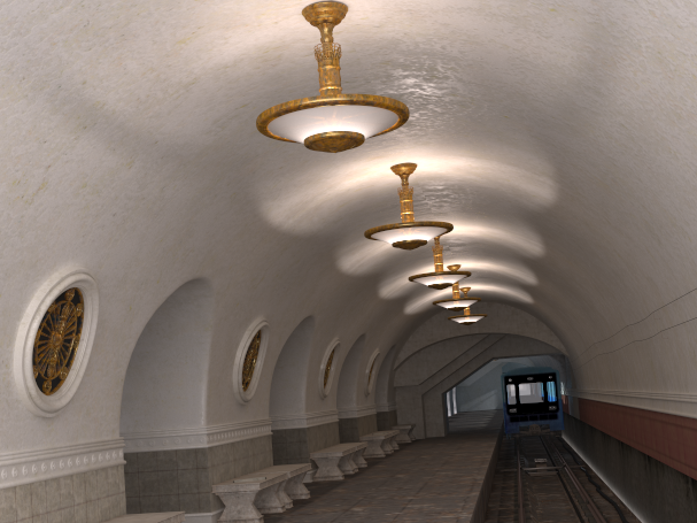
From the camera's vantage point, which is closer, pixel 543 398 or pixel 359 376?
pixel 359 376

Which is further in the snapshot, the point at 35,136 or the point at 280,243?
the point at 280,243

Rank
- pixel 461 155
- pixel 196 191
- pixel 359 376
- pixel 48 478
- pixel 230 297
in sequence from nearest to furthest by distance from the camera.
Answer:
1. pixel 48 478
2. pixel 196 191
3. pixel 461 155
4. pixel 230 297
5. pixel 359 376

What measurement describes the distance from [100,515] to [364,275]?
9.59m

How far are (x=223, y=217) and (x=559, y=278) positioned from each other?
912cm

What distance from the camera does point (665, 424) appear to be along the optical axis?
1284 centimetres

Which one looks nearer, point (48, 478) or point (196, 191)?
point (48, 478)

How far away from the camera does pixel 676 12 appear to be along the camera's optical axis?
205 inches

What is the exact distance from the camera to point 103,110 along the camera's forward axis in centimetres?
695

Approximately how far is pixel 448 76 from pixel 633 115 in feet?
5.53

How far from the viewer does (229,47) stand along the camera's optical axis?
7101 mm

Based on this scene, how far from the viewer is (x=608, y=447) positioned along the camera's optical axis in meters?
22.6

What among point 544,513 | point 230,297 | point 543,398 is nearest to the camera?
point 230,297

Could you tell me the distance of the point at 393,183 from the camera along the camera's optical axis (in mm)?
12445

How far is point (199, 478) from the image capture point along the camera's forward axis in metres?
12.2

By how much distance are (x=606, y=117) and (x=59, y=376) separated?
4781 mm

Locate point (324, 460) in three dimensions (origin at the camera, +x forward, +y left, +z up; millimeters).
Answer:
(18146, 434, -3575)

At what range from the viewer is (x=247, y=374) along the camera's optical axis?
46.1 feet

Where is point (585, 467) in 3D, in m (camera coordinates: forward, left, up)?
(28.99, -6.80, -5.91)

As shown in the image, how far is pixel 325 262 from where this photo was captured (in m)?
15.1

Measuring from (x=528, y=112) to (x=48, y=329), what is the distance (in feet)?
14.1

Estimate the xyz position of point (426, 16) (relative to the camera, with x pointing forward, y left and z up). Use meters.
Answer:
(6.95, -0.52, 1.64)

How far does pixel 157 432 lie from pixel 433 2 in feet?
24.3
